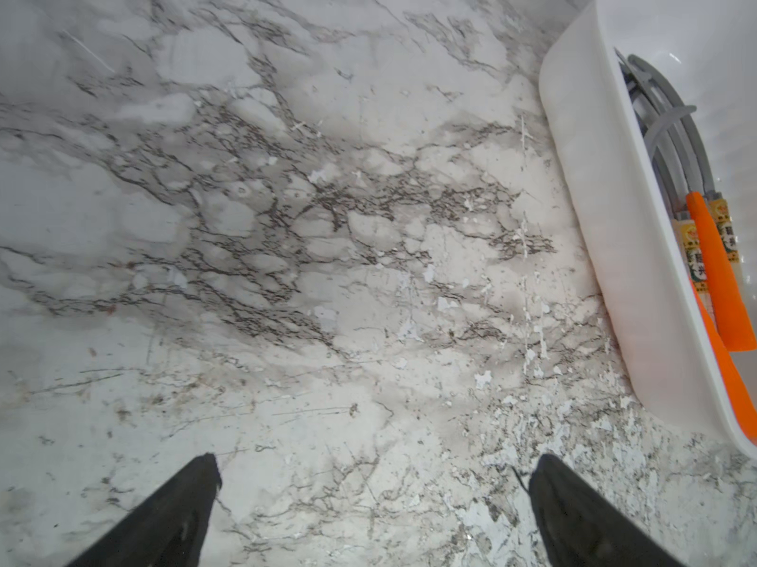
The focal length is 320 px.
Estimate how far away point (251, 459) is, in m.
0.183
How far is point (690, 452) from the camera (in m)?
0.298
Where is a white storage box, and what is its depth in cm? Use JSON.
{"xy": [712, 44], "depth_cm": 30.5}
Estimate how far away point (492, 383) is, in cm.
23.9
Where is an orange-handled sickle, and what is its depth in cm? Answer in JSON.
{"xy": [734, 325], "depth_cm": 27.2}
